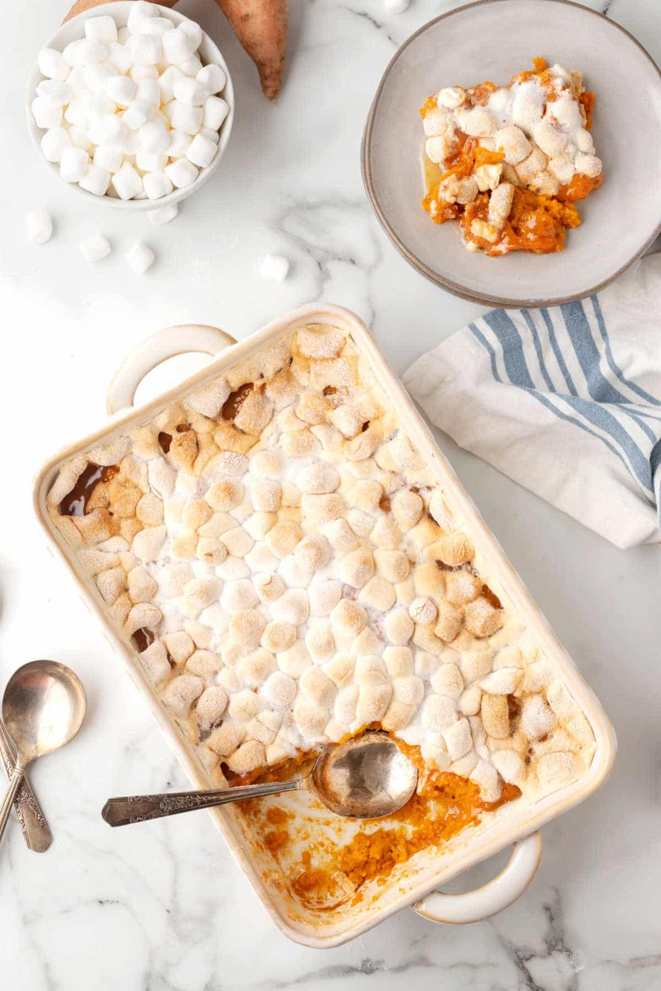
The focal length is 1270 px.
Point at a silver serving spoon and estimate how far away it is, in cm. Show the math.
Pixel: (330, 779)
Opposite edges: (101, 812), (416, 770)
Span in pixels = √((416 - 101)² + (812 - 770)²) = 318 px
Physical span ≈ 20.6 cm
Distance = focal length × physical span / span in pixels = 1270 × 20.6 / 318 = 82.3 cm
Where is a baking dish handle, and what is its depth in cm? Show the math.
Pixel: (160, 355)
Opposite edges: (108, 390), (216, 327)
Span in pixels = √((216 - 108)² + (390 - 327)²) = 125 px
Physical span ≈ 8.2 cm
Distance = focal length × physical span / span in pixels = 1270 × 8.2 / 125 = 83.3 cm
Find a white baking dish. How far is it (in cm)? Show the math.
Pixel: (509, 587)
Opposite edges: (172, 329), (480, 914)
Span in pixels = √((480 - 172)² + (914 - 329)²) = 661 px
Physical span ≈ 42.2 cm
Distance = focal length × physical span / span in pixels = 1270 × 42.2 / 661 = 81.1 cm
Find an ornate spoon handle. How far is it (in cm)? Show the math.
Pixel: (187, 802)
Opposite edges: (101, 813), (303, 784)
Span in pixels = √((303 - 101)² + (813 - 784)²) = 204 px
Physical span ≈ 12.8 cm
Distance = focal length × physical span / span in pixels = 1270 × 12.8 / 204 = 79.7 cm
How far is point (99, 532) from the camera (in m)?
0.812
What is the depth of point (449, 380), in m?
0.903
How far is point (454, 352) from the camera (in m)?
0.903
